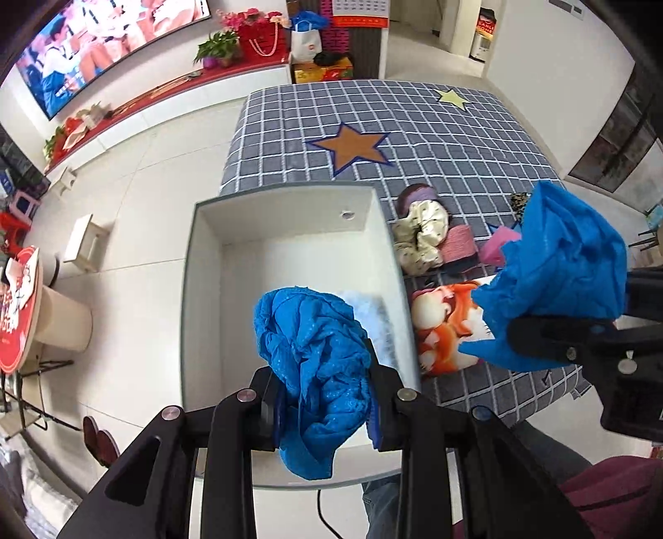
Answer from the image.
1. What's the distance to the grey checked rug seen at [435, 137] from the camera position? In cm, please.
around 41.9 cm
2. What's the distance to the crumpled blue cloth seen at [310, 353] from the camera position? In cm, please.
around 8.7 cm
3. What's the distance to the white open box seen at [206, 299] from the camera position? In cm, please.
around 26.4 cm
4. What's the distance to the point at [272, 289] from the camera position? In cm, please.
around 31.4 cm
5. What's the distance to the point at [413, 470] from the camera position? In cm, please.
around 4.8 cm
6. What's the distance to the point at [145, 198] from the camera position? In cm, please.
around 112.8 cm
